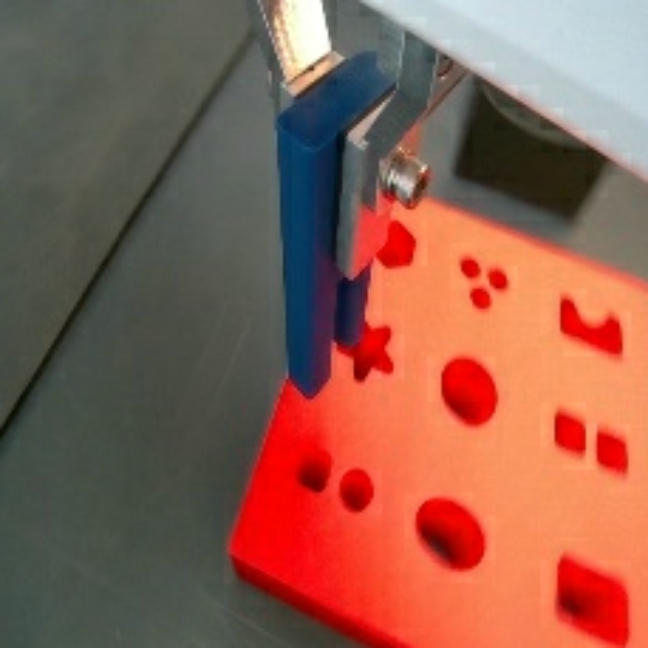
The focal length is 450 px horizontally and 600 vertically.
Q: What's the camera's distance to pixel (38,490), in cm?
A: 27.7cm
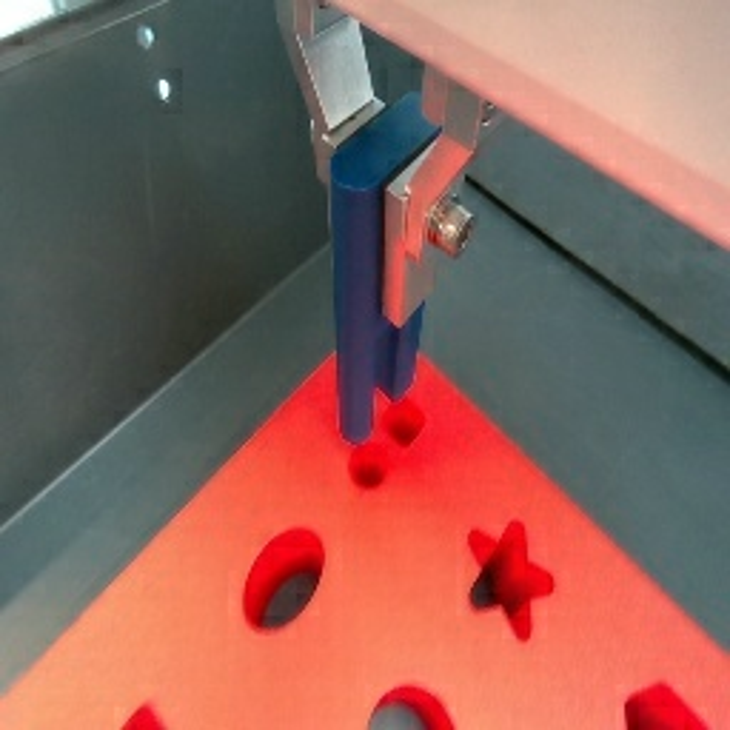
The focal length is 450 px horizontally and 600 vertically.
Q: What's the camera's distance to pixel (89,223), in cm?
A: 22.4cm
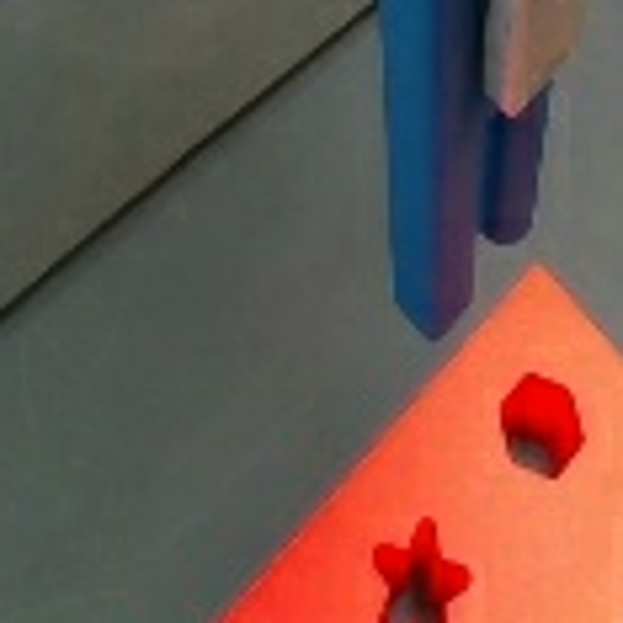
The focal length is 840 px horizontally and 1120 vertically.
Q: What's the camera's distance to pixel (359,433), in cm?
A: 39.9cm
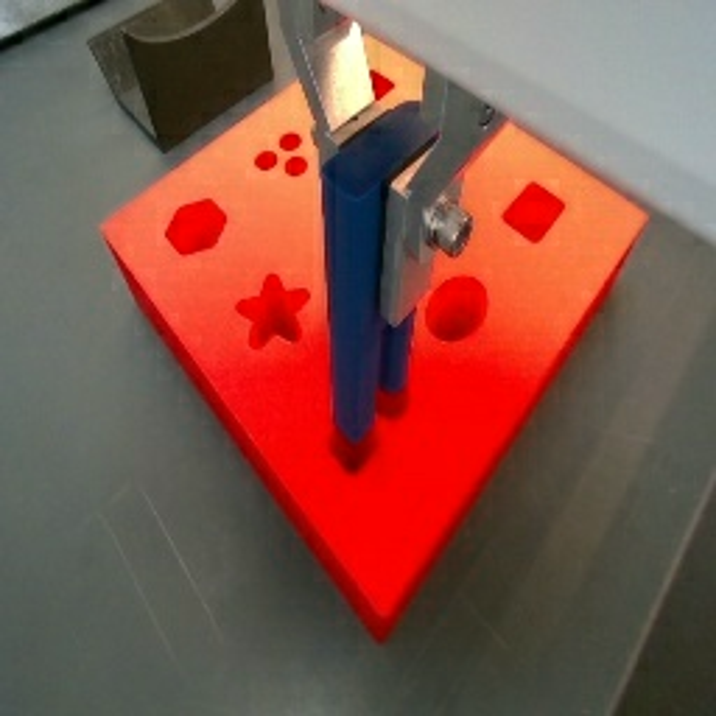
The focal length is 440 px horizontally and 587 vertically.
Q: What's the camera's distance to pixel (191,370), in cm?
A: 24.5cm
